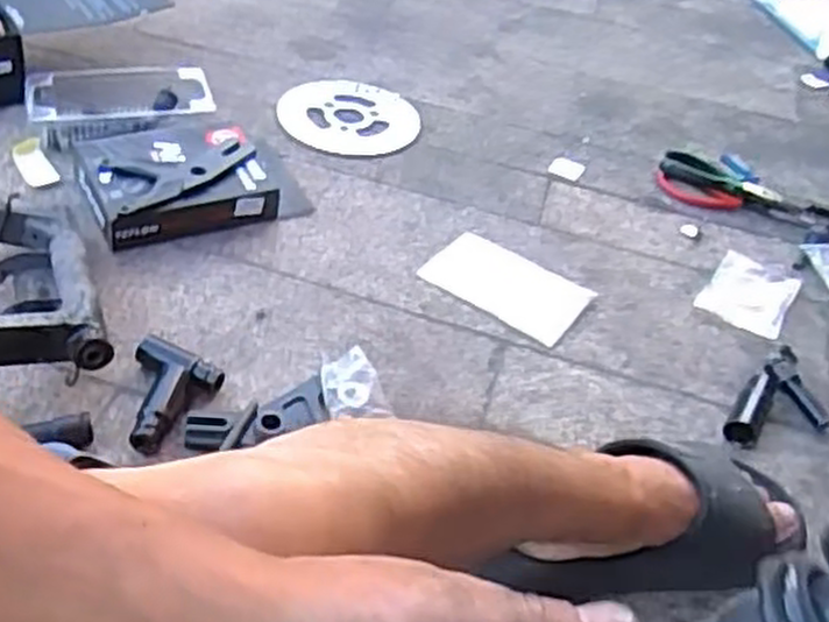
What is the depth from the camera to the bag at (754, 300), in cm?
92.9
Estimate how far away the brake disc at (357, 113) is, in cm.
111.9
